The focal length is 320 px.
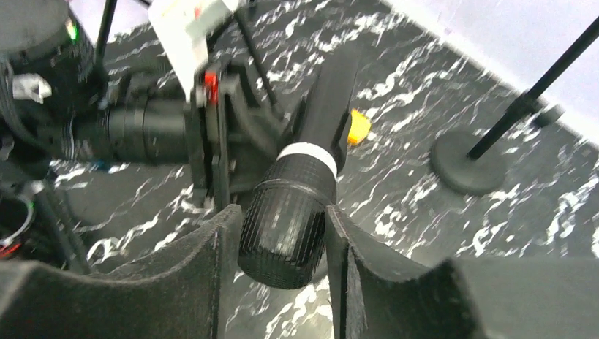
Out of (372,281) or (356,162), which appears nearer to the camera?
(372,281)

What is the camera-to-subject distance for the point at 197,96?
0.648ft

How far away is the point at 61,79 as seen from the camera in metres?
0.176

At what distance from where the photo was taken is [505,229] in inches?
16.92

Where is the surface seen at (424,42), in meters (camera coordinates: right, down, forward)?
(0.247, -0.250, 0.626)

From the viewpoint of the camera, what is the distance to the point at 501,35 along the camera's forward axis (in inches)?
22.21

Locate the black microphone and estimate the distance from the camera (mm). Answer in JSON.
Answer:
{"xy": [306, 171], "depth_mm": 158}

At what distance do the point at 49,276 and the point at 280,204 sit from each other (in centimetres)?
10.7

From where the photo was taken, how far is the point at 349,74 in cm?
24.2

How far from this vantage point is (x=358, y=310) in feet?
0.266

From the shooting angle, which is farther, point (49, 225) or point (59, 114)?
point (49, 225)

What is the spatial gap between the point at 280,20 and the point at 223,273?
61.9cm

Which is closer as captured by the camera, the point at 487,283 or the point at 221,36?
the point at 487,283

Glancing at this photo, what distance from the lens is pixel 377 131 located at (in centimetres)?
50.5

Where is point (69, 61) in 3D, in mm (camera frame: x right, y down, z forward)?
(-126, -59, 172)

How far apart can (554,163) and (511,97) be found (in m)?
0.140

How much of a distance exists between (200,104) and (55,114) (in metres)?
0.088

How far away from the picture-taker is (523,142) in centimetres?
51.1
